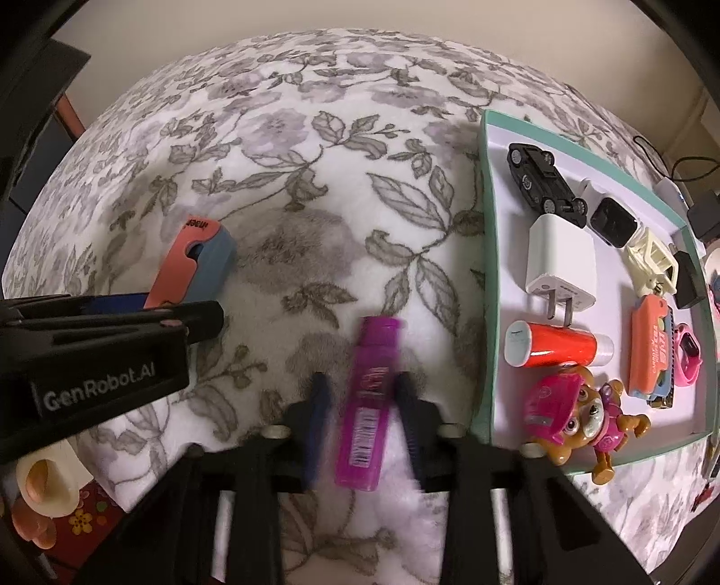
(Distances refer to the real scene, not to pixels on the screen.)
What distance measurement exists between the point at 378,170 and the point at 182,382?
16.2 centimetres

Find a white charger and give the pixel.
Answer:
[562, 260]

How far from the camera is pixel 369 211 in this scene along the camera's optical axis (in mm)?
154

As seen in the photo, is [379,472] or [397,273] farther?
[397,273]

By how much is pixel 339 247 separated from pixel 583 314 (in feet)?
0.499

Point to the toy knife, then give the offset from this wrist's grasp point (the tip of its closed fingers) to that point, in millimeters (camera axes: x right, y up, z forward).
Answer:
[193,265], offset (-87, 59, -5)

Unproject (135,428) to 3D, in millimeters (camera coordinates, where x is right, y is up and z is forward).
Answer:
(-134, -72, 114)

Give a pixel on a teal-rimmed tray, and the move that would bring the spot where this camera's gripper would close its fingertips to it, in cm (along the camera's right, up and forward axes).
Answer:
(516, 258), offset (9.0, 6.6, 1.0)

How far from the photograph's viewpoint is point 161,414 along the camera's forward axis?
11.7 centimetres

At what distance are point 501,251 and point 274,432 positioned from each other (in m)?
0.144

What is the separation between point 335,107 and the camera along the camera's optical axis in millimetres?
193

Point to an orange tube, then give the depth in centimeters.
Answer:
(558, 348), 9.7 centimeters

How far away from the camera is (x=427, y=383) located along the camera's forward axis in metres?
0.123

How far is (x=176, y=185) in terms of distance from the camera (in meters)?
0.173

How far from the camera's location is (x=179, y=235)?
13.0 cm

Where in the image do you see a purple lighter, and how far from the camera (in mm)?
[369,401], 111 mm

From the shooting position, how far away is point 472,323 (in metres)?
0.130

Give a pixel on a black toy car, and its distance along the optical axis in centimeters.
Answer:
[539, 179], 13.1 centimeters

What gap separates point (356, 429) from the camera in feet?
0.354

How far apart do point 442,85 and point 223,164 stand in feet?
0.748

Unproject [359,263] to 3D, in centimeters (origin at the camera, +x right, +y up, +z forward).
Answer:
(0.1, 2.4, 14.3)

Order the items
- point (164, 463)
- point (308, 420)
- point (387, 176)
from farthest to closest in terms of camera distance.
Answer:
point (387, 176) > point (164, 463) > point (308, 420)

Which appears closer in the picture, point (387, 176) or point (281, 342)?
point (281, 342)
